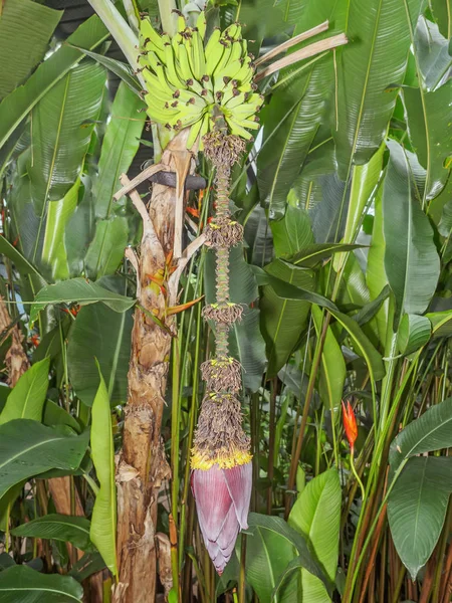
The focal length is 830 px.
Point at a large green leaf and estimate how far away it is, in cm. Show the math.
Pixel: (104, 479)
Edges: (100, 373), (113, 574)
Size in the image = √((113 - 100)² + (574 - 373)²) = 201 px
Actual size ≈ 58.6 cm
Depth = focal length · actual size / size in the image = 830 · 58.6 / 201 = 242.0 cm
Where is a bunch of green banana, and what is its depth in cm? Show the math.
Pixel: (199, 79)
Edges: (140, 33), (258, 126)
Size in the image = √((258 - 140)² + (126 - 33)²) = 150 px
Actual size ≈ 37.3 cm
Depth = focal length · actual size / size in the image = 830 · 37.3 / 150 = 206.4 cm
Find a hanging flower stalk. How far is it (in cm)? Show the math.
Pixel: (223, 133)
Edges: (199, 16), (223, 567)
Size in the image = √((223 - 199)² + (567 - 16)²) = 552 px
Actual size ≈ 129.6 cm
Depth = focal length · actual size / size in the image = 830 · 129.6 / 552 = 194.9 cm
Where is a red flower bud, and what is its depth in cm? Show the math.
Pixel: (222, 508)
Edges: (218, 573), (224, 469)
Size in the image = √((224 - 218)² + (573 - 469)²) = 104 px
Actual size ≈ 24.1 cm
Depth = focal length · actual size / size in the image = 830 · 24.1 / 104 = 192.3 cm
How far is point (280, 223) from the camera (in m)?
3.082
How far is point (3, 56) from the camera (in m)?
2.897
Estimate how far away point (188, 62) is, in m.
2.058
